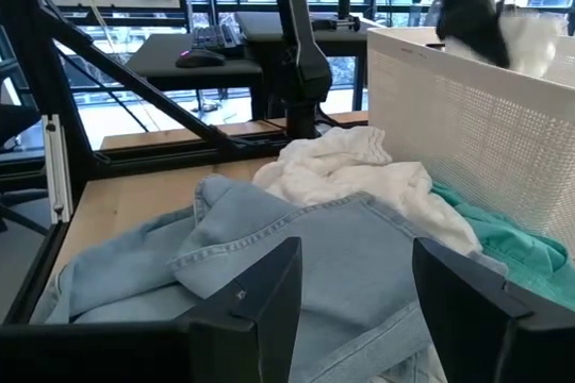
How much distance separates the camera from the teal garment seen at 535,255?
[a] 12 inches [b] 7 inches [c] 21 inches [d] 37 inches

a

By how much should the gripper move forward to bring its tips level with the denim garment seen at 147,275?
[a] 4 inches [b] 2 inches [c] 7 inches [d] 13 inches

c

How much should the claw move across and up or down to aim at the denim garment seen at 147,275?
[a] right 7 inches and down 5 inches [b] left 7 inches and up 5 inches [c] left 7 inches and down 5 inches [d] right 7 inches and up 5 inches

c

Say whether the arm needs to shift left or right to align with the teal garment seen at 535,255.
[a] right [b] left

a

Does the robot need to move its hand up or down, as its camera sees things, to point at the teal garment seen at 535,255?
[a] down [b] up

a

